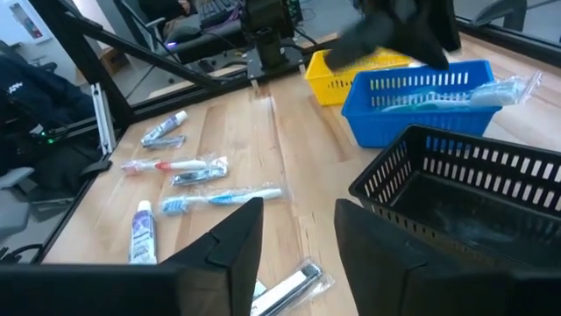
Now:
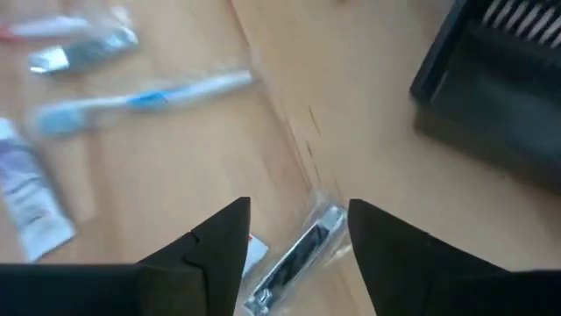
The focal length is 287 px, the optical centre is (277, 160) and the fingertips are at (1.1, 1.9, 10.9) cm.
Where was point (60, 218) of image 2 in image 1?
[152, 256]
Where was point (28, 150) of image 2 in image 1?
[152, 218]
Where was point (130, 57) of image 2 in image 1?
[221, 179]
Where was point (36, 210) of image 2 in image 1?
[143, 248]
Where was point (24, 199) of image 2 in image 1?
[140, 241]
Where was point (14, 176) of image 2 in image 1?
[141, 229]
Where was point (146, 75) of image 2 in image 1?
[227, 188]
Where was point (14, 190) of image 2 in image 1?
[138, 236]
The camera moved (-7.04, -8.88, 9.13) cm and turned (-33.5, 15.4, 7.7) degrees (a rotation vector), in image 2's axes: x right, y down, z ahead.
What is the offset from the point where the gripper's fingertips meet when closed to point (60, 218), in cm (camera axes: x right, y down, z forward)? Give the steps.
Match in image 1: (152, 256)
Lens distortion: small
Without the rotation = (152, 256) rotated by (33.5, -15.4, -7.7) degrees = (57, 108)
Shift in y = 108 - 218 = -110 px
Pixels from centre = 108 - 160 = -52 px
Depth = (focal length * move down - pixels from centre * move ahead) / shift = (287 * (-8.88) - (-52) * 9.13) / (-110) = (-2548.56 - (-474.76)) / (-110) = -2073.8 / (-110) = 18.9 cm
Right of the camera ≈ -14.5 cm
Down from the camera ≈ 3.9 cm
Offset = (right, down, depth) - fingertips = (-14.5, 3.9, 18.9) - (1.1, 1.9, 10.9) = (-15.6, 2.0, 8.0) cm
Between the fingers? no
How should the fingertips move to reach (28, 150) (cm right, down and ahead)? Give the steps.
Match in image 1: (152, 218)
Lens distortion: small
Without the rotation = (152, 218) rotated by (33.5, -15.4, -7.7) degrees = (34, 65)
Shift in y = 65 - 150 = -85 px
Pixels from centre = 65 - 160 = -95 px
Depth = (focal length * move down - pixels from centre * move ahead) / shift = (287 * (-8.88) - (-95) * 9.13) / (-85) = (-2548.56 - (-867.35)) / (-85) = -1681.21 / (-85) = 19.8 cm
Right of the camera ≈ -17.4 cm
Down from the camera ≈ -0.7 cm
Offset = (right, down, depth) - fingertips = (-17.4, -0.7, 19.8) - (1.1, 1.9, 10.9) = (-18.5, -2.6, 8.9) cm
Between the fingers? no
